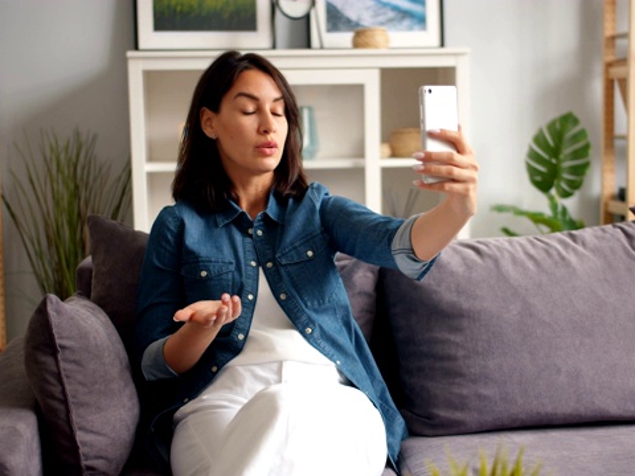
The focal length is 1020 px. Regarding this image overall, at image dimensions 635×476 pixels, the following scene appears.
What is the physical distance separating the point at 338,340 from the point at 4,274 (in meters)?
2.52

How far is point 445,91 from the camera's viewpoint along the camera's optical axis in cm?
164

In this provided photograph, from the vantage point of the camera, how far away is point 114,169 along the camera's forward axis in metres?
4.08

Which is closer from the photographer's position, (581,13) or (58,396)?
(58,396)

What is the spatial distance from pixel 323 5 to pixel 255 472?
9.31 ft

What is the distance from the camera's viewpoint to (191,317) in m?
1.71

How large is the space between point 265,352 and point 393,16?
2438 millimetres

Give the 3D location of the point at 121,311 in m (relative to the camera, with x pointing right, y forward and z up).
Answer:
(-0.39, 2.02, -0.15)

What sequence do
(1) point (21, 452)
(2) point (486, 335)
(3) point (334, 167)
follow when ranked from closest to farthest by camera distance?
(1) point (21, 452), (2) point (486, 335), (3) point (334, 167)

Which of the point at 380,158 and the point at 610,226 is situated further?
the point at 380,158

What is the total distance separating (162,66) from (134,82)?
116 millimetres

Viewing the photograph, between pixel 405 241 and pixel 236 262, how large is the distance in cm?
36

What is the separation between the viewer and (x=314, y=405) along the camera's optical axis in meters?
1.60

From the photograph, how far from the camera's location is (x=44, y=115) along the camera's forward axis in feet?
13.3

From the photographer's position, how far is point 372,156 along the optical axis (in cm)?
380

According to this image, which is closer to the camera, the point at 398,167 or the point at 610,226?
the point at 610,226

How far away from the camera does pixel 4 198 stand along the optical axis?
405 cm

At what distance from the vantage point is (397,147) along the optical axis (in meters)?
3.84

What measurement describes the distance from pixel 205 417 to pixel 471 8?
2.84 meters

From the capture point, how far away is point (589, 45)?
13.9ft

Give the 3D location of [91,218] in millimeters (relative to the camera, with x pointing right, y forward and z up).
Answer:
(-470, 2137, 40)

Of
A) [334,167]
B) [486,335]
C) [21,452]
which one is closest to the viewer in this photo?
[21,452]

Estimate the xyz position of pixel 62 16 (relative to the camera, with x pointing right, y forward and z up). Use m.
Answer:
(-1.00, 4.03, 0.87)
